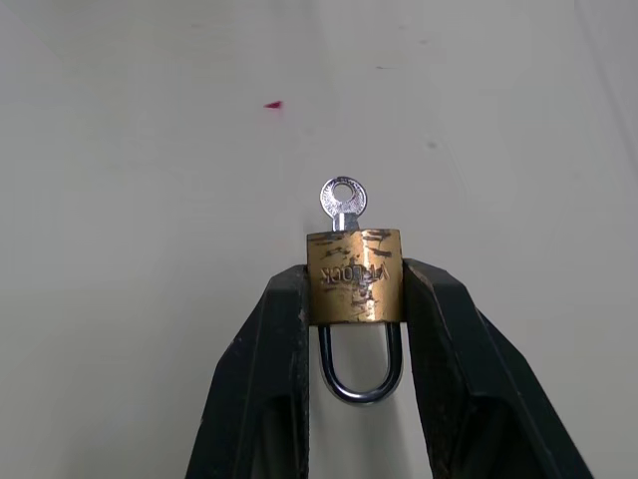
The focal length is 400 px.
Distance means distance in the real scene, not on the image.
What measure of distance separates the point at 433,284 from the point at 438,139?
117 mm

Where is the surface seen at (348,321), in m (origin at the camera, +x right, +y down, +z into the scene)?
(0.008, 0.019, 0.089)

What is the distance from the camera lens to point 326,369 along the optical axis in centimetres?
9.4

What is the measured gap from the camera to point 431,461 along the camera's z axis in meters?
0.07

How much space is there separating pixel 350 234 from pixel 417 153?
0.303 feet

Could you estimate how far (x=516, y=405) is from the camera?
2.32 inches

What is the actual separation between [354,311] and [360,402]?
21 mm

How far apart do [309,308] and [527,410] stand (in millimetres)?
49

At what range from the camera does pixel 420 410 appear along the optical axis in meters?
0.08

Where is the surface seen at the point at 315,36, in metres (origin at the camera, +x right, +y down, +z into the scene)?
(0.000, -0.092, 0.176)

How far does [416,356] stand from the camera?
0.08m

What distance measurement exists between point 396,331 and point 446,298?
23 mm

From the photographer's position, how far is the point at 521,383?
0.202ft

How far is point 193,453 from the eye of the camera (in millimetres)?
55

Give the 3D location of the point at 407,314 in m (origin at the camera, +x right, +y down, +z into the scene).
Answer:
(0.022, 0.018, 0.091)

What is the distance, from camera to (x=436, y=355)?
0.233 ft

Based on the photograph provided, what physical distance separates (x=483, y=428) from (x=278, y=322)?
3.8 cm

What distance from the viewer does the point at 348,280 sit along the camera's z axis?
90 mm
